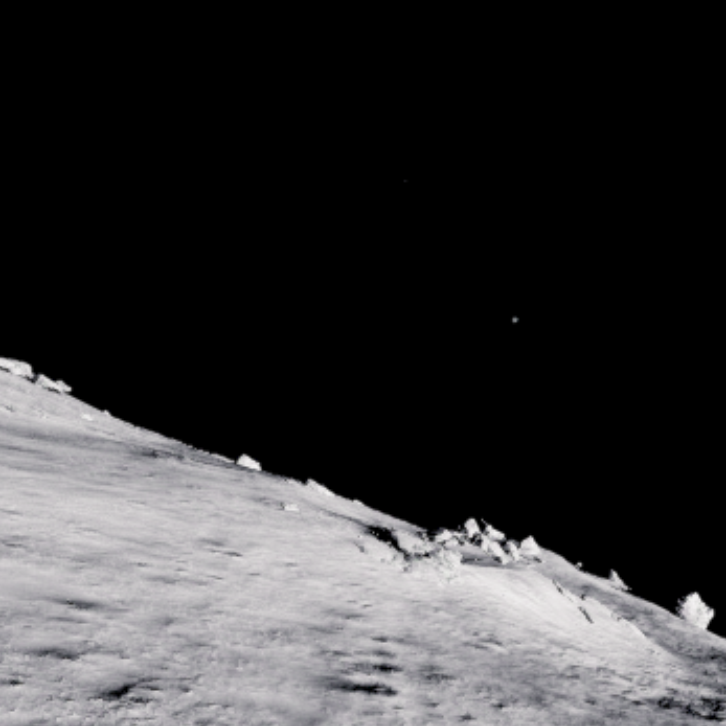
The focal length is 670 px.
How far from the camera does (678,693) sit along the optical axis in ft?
56.8

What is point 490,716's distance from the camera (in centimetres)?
983

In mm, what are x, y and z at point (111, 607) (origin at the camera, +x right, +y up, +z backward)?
(-3579, -3622, -9647)

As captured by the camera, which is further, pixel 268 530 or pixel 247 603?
pixel 268 530

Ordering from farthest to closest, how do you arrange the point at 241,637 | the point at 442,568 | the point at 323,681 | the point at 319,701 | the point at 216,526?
the point at 442,568, the point at 216,526, the point at 241,637, the point at 323,681, the point at 319,701

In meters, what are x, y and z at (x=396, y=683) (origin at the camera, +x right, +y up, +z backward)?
(0.55, -5.14, -10.09)

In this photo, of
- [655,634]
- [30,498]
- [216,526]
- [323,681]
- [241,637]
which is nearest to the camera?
[323,681]

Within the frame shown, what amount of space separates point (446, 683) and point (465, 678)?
0.77 m

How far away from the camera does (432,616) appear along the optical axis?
15128 mm

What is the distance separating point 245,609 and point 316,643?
1.47m

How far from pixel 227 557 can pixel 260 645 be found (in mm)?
4517

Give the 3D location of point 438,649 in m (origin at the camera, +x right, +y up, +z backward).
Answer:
(1.56, -5.93, -12.98)

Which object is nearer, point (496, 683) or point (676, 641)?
point (496, 683)

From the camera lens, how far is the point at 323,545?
695 inches

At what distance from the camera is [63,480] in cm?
1612

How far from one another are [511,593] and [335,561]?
7242 mm

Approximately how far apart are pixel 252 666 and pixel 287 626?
8.20ft

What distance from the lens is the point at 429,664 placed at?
1174 centimetres

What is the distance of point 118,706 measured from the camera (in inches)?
263

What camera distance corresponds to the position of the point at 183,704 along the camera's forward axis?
281 inches

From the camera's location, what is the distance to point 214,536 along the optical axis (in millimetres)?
15360

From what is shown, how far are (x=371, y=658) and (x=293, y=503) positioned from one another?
10.5 metres
